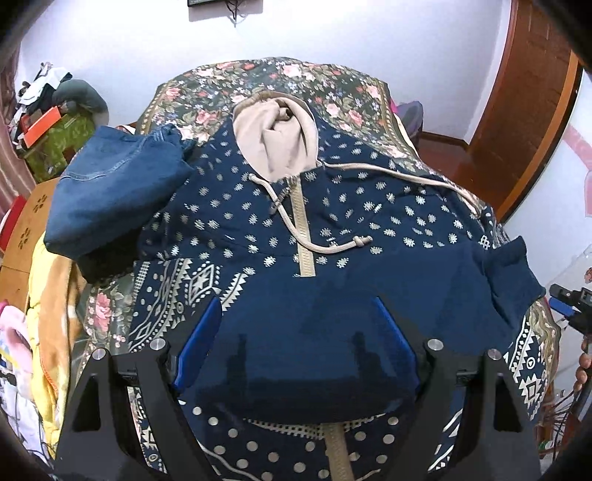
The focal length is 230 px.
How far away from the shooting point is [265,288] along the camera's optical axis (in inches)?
8.32

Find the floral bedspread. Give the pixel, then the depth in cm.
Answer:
(296, 77), 52.3 cm

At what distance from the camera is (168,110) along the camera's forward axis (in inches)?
16.97

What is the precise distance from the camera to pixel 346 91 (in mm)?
557

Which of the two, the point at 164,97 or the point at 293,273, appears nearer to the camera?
the point at 293,273

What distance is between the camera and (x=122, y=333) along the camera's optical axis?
0.214m

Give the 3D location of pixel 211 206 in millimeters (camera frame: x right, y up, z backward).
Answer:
(-96, 36, -242)

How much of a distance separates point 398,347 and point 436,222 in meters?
0.196

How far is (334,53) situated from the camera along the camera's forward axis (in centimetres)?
103.9

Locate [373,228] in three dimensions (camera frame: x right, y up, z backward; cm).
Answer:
(7.9, 1.0, -22.7)

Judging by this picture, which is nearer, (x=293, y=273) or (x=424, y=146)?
(x=293, y=273)

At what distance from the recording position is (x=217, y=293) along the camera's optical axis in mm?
197

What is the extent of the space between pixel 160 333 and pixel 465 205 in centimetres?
37.5

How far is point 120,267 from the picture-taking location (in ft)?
0.845

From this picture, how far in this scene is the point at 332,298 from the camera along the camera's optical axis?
0.193m

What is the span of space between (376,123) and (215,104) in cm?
45.6

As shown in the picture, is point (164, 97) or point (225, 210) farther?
point (164, 97)

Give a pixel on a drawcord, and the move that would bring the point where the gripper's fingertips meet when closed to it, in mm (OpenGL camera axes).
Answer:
[323, 249], offset (28, 24, -97)

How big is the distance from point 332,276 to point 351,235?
0.164ft
